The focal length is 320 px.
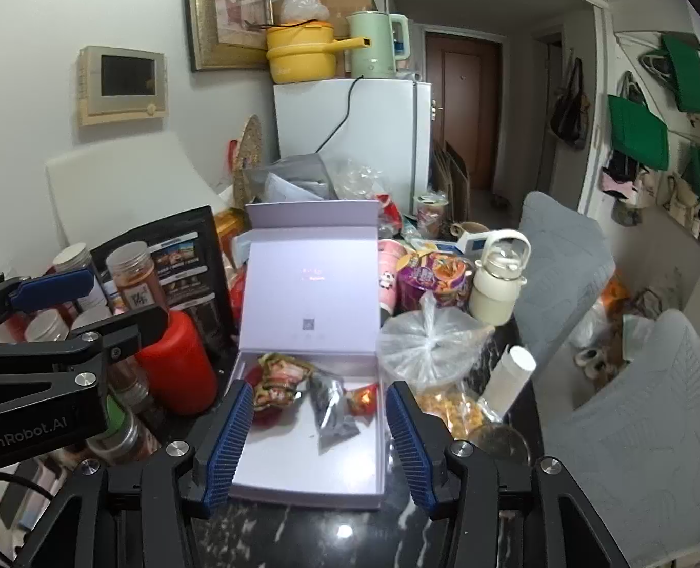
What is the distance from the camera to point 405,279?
1.835 feet

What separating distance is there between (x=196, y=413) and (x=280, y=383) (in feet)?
0.54

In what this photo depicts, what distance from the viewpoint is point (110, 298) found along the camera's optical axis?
1.236ft

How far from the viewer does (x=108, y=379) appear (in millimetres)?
293

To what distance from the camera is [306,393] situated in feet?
1.55

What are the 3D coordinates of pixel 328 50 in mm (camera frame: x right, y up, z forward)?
(-44, 714, 771)

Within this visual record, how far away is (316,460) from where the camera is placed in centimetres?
38.2

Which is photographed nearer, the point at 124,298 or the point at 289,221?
the point at 124,298

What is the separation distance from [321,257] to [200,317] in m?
0.22

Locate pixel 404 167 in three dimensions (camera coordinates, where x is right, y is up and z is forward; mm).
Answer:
(186, 387, 989)

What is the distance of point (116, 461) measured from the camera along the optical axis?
264 millimetres

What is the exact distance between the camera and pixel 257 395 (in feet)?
1.31

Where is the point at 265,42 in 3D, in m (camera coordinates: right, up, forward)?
(-0.257, 0.824, 0.808)

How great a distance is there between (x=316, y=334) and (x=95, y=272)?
345 millimetres

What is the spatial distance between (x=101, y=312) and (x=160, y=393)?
0.518ft

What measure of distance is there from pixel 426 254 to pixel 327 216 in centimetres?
22.5

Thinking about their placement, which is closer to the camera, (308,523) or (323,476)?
(308,523)

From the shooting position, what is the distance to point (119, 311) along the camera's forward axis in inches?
15.08

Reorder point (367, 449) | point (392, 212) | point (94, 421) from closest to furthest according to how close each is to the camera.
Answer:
point (94, 421) < point (367, 449) < point (392, 212)

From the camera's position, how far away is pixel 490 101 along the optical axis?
303.6cm

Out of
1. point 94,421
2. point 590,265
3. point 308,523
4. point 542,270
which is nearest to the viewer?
point 94,421

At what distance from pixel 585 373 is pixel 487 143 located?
3.01m
